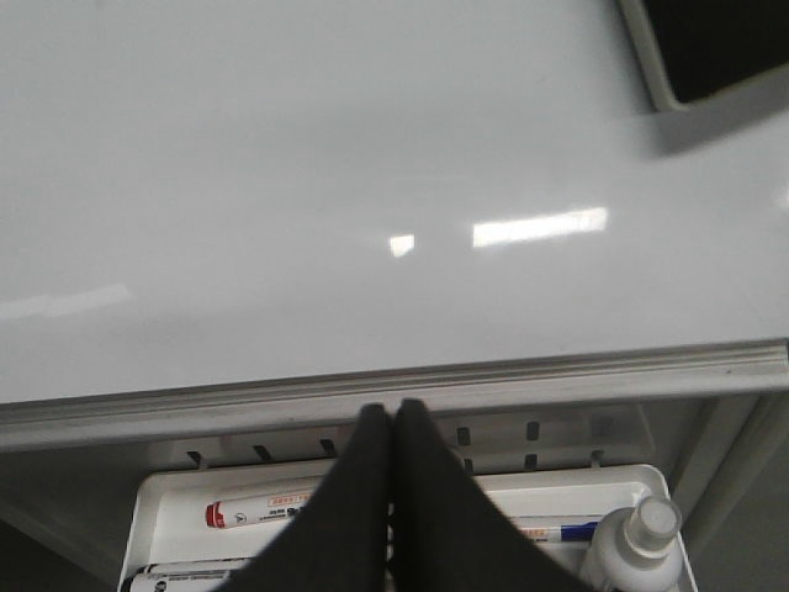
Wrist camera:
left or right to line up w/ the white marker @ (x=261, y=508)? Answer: For alignment with the white marker @ (x=261, y=508), the direction of travel is left.
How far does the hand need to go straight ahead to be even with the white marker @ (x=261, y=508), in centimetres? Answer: Looking down the gripper's axis, the fingertips are behind the white marker @ (x=261, y=508) by 19.4 centimetres.
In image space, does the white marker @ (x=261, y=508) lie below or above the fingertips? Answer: The white marker @ (x=261, y=508) appears below the fingertips in the photo.
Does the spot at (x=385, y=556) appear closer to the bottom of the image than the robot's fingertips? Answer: Yes.
